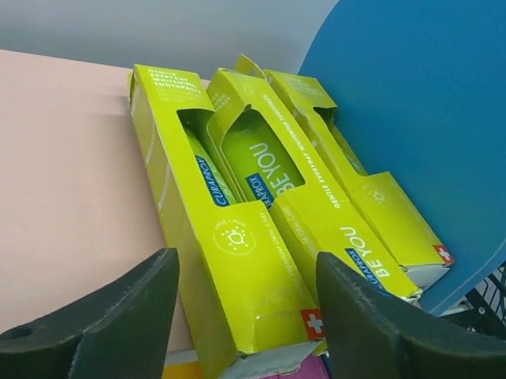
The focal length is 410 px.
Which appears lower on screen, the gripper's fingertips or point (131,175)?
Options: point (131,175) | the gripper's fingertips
the gripper's fingertips
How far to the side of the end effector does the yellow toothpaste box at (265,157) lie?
right 0.9 cm
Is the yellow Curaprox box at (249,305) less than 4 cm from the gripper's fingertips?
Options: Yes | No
Yes
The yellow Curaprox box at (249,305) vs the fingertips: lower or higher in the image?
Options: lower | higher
lower
